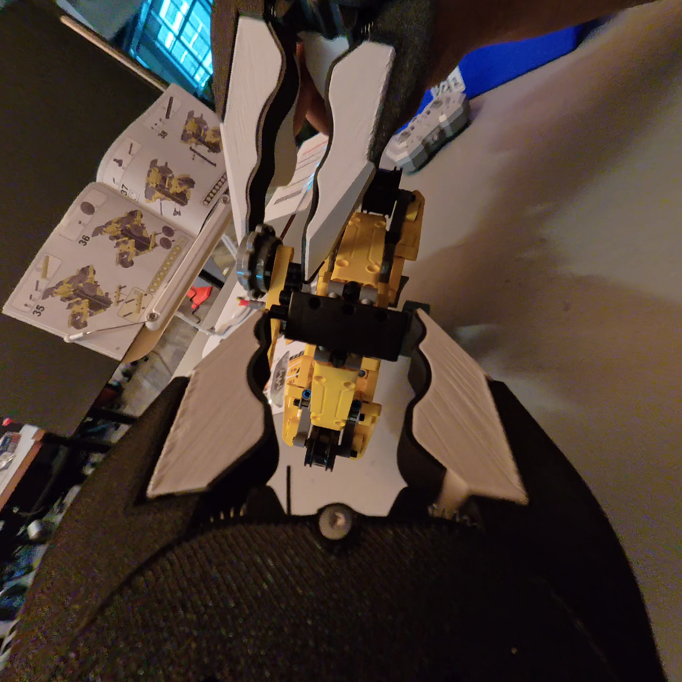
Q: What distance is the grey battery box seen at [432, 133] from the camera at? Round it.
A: ~14in
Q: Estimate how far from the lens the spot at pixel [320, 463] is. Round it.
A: ~7in
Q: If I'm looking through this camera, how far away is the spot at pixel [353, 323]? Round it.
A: ~5in
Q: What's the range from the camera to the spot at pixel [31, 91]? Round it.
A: ~13in
